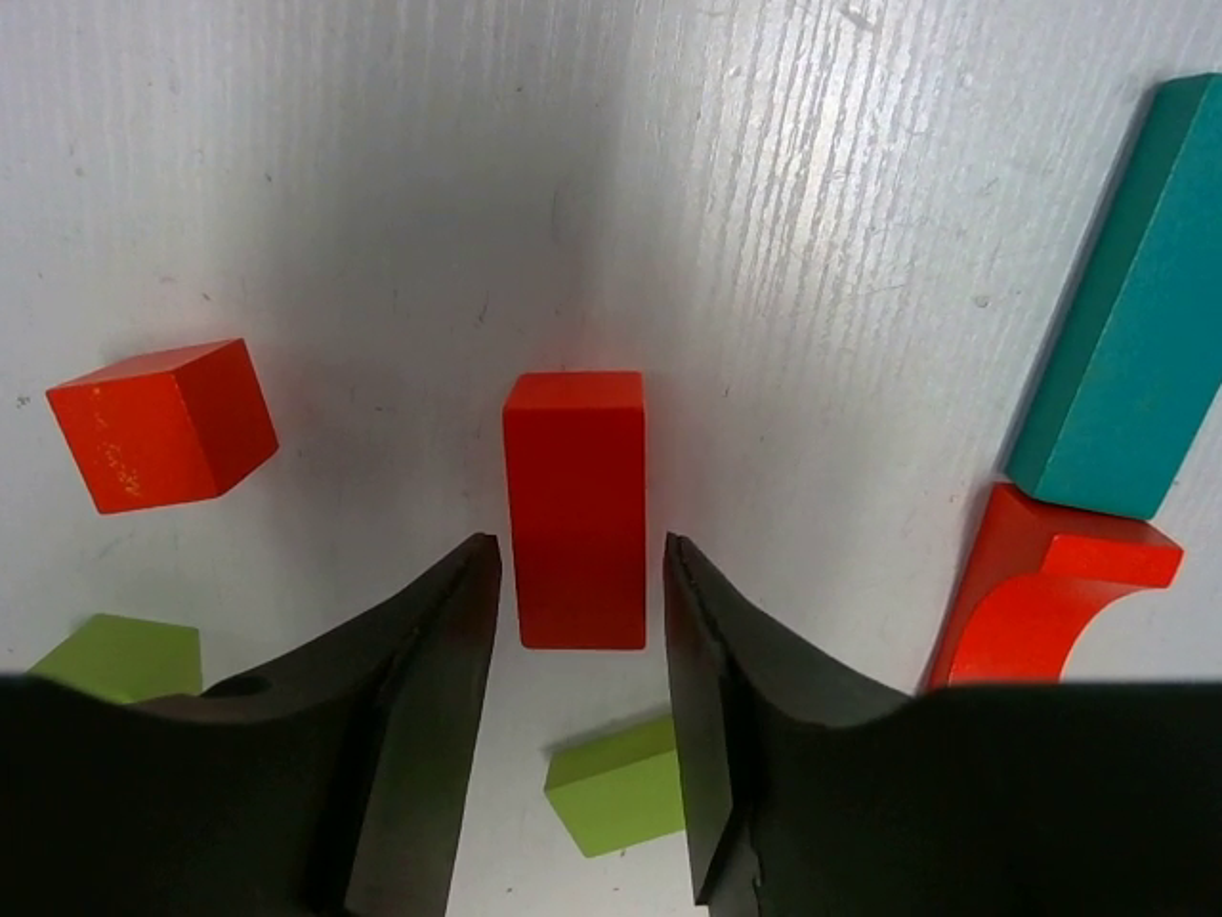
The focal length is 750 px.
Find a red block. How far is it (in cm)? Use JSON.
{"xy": [575, 425], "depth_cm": 12.8}
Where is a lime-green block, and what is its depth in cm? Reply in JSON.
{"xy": [613, 791], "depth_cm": 17.8}
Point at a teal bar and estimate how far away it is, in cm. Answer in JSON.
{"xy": [1131, 381], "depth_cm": 13.4}
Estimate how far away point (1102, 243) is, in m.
0.135
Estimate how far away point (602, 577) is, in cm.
14.0
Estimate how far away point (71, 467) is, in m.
0.163
